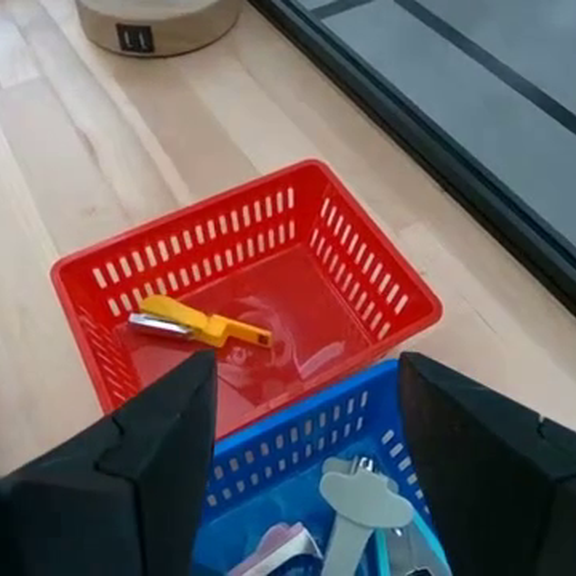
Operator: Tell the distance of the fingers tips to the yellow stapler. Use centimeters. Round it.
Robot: 18
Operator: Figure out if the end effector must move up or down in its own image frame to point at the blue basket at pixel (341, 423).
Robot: down
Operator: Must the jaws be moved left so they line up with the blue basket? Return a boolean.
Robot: False
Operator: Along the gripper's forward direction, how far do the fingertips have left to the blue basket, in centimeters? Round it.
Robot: 11
